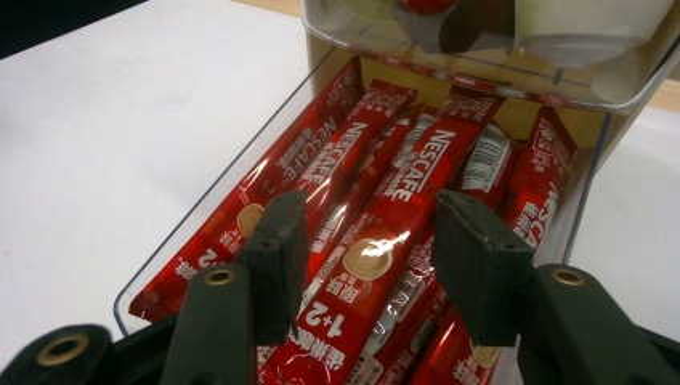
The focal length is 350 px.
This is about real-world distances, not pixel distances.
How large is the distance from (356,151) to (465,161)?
4.6cm

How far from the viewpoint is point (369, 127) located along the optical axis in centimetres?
16.2

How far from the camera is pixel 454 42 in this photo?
111 mm

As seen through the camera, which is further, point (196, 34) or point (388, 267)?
point (196, 34)

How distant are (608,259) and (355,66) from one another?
17.1 centimetres

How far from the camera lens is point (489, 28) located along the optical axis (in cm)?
10.1

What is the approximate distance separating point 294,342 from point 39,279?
0.578ft

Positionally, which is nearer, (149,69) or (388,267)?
(388,267)

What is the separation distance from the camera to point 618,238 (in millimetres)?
197

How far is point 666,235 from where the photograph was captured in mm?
197

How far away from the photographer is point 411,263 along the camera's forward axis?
122 millimetres

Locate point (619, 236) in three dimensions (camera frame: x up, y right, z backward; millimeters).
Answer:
(-25, 160, -197)

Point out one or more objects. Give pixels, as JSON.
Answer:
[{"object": "clear plastic drawer", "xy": [201, 209]}]

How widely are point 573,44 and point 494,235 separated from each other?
0.222ft

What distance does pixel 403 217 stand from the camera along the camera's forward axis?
120mm

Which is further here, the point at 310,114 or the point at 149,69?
the point at 149,69

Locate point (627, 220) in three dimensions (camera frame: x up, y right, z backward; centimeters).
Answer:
(-1.7, 17.0, -20.4)

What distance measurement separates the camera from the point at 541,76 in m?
0.112
